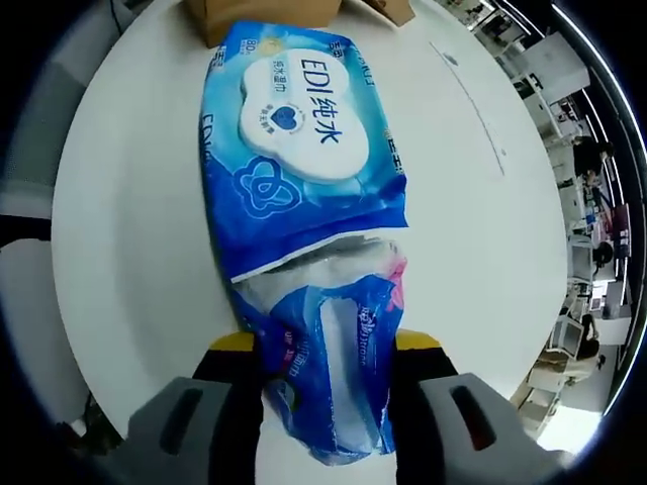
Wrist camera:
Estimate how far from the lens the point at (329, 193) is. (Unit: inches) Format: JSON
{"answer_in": 4.3}
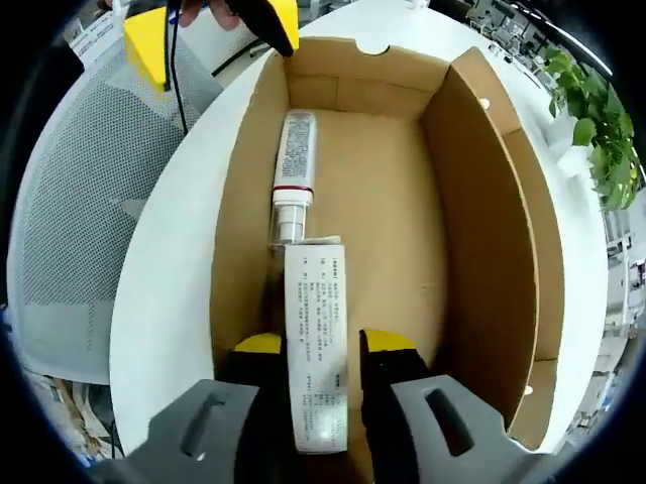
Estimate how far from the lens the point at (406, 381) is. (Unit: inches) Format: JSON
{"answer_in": 2.3}
